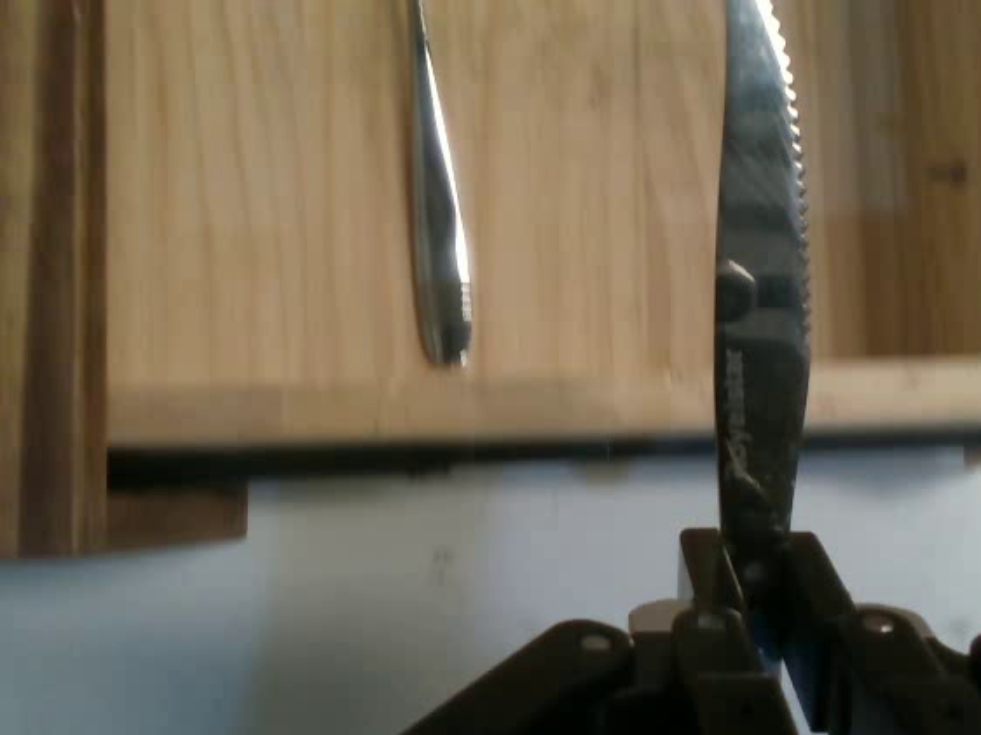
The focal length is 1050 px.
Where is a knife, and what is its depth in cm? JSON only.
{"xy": [761, 353], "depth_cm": 16.8}
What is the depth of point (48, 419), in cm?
27.4
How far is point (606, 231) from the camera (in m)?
0.381
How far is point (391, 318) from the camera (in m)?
0.377
